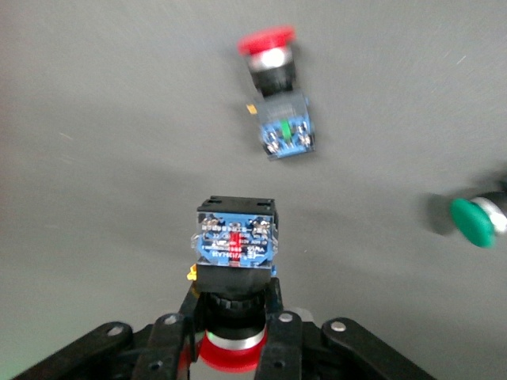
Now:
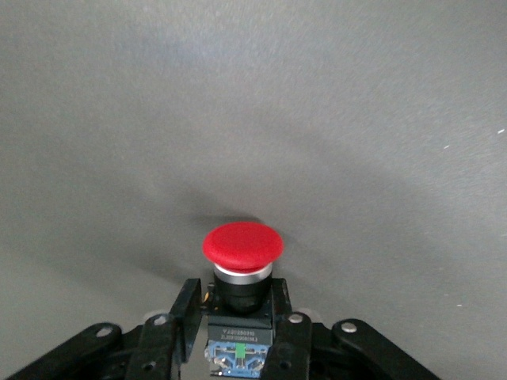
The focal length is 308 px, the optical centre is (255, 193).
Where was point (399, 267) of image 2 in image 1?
[405, 30]
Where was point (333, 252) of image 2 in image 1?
[347, 33]
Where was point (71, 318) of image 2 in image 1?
[150, 166]
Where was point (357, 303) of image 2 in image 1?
[378, 76]
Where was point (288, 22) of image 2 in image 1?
out of view
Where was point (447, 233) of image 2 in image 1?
out of view
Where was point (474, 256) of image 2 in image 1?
out of view
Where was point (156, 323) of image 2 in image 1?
on the gripper
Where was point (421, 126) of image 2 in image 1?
out of view
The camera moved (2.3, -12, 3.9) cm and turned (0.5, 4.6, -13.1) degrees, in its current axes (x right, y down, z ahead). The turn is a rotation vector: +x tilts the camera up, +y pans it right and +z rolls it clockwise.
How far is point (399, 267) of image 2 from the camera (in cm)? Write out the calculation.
In image 1: (405, 30)
Lens distortion: small
Without the rotation = (405, 30) rotated by (-0.5, -4.6, 13.1) degrees = (406, 73)
Disparity in y = 73 - 267 = -194 px
Pixels from centre = 73 - 193 = -120 px
Depth = (focal length * move down - pixels from centre * move ahead) / disparity = (308 * (-12) - (-120) * 3.9) / (-194) = (-3696 - (-468)) / (-194) = -3228 / (-194) = 16.6 cm
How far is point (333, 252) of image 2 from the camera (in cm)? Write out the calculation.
In image 1: (347, 33)
Lens distortion: small
Without the rotation = (347, 33) rotated by (-0.5, -4.6, 13.1) degrees = (353, 62)
Disparity in y = 62 - 252 = -190 px
Pixels from centre = 62 - 193 = -131 px
Depth = (focal length * move down - pixels from centre * move ahead) / disparity = (308 * (-12) - (-131) * 3.9) / (-190) = (-3696 - (-510.9)) / (-190) = -3185.1 / (-190) = 16.8 cm
